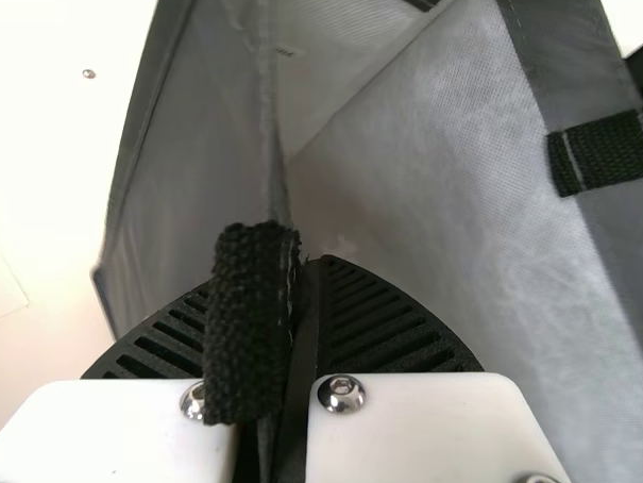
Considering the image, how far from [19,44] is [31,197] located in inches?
8.58

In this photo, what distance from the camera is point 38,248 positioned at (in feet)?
1.419

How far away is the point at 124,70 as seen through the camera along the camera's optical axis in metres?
0.562

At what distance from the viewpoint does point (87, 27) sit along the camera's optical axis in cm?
56.5

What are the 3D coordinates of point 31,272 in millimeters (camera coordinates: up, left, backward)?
(-32, 292, -421)

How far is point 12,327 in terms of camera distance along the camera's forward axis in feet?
1.298

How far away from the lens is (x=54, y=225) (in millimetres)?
449

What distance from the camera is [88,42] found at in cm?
55.7

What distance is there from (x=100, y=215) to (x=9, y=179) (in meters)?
0.097

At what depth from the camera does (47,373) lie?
1.284 feet

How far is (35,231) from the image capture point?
0.438 m

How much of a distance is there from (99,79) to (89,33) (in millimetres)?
77

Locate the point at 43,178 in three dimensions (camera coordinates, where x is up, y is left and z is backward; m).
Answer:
(0.070, 0.309, -0.463)

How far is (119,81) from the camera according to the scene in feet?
1.806

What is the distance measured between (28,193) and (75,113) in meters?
0.122

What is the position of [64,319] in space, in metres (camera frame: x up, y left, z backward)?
(-0.078, 0.255, -0.416)

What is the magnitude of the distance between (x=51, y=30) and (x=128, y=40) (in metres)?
0.091
